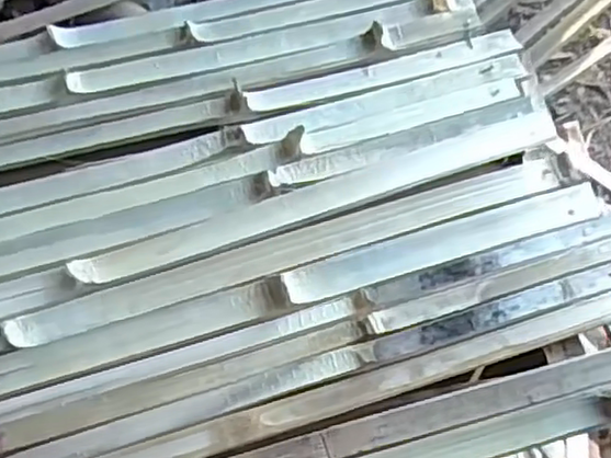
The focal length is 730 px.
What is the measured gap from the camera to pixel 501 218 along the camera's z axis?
23.20 inches

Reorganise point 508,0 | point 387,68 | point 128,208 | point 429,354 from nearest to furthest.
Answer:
point 429,354 < point 128,208 < point 387,68 < point 508,0

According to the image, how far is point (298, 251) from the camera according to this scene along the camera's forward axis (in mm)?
570

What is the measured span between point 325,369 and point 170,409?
0.114 metres

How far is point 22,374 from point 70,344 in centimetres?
4.0

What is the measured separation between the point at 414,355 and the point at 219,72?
305mm

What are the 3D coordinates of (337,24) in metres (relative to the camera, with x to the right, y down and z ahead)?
(0.027, -0.184, 0.687)

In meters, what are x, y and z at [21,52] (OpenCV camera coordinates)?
(-0.266, -0.164, 0.683)

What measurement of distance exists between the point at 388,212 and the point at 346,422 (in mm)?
177

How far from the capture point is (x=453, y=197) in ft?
1.969

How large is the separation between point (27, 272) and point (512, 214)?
383 mm

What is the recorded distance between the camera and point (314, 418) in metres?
0.504

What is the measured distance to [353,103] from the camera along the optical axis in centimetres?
65.2

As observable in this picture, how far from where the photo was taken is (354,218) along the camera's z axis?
587 mm

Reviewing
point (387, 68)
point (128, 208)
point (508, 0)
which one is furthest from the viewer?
point (508, 0)

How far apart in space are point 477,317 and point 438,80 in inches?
9.15

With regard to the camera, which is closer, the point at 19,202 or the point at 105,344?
the point at 105,344

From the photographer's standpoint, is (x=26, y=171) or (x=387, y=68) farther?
(x=387, y=68)

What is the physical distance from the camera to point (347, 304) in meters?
0.540

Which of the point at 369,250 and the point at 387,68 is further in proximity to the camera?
the point at 387,68

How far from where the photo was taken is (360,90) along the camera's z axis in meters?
0.663

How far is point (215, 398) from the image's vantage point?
0.502 metres

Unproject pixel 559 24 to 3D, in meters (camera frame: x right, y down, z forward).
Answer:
(0.328, -0.261, 1.000)
